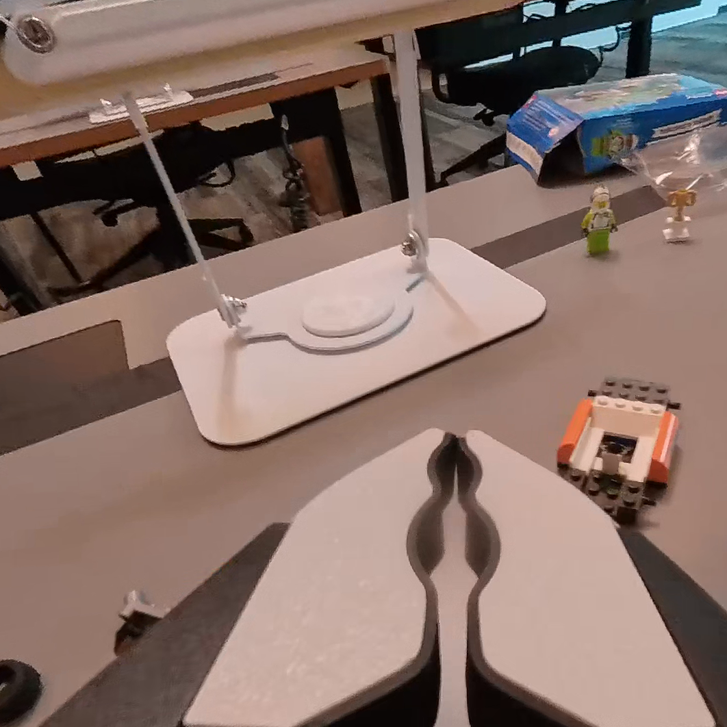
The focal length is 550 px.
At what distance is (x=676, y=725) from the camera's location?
5.1 centimetres

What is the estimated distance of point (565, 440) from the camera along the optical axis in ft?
0.758

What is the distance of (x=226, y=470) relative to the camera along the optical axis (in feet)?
0.959

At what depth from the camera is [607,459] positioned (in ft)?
0.717

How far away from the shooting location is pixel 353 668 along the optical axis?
0.212 feet

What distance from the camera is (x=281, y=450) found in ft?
0.969

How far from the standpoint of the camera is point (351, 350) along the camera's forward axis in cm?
35.7
